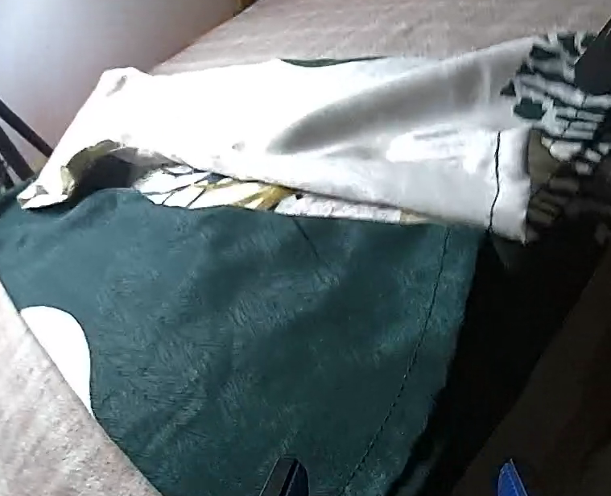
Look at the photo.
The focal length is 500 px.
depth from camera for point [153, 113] Looks like 42.5 centimetres.
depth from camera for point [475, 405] Looks like 12.2 centimetres.
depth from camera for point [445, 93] Looks like 21.1 centimetres.
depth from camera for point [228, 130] Looks like 29.8 centimetres.
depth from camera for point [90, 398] Looks like 18.2 centimetres.
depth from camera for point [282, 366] Looks like 15.1 centimetres.
